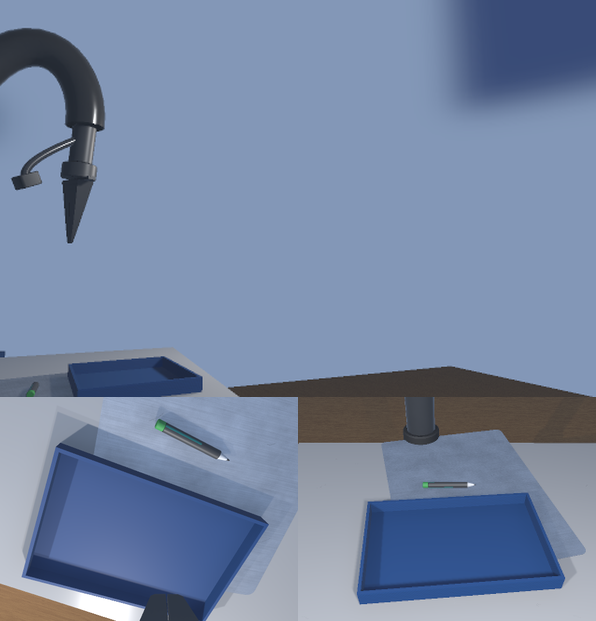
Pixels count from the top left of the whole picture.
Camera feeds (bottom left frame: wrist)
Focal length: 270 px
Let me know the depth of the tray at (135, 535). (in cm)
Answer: 40.3 centimetres
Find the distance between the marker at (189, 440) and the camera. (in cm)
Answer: 34.2 centimetres
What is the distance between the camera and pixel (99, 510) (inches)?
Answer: 15.0 inches
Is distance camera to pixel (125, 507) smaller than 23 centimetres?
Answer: no
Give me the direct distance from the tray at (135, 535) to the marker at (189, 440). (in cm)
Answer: 15.7 centimetres
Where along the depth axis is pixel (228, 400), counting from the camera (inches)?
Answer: 13.3 inches
